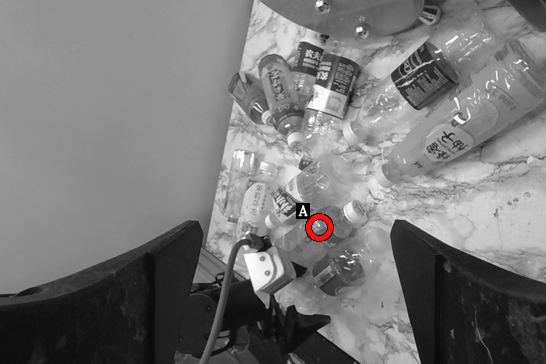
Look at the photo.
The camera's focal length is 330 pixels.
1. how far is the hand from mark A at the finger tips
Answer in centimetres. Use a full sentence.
The Euclidean distance from the gripper fingertips to mark A is 33.4 cm.
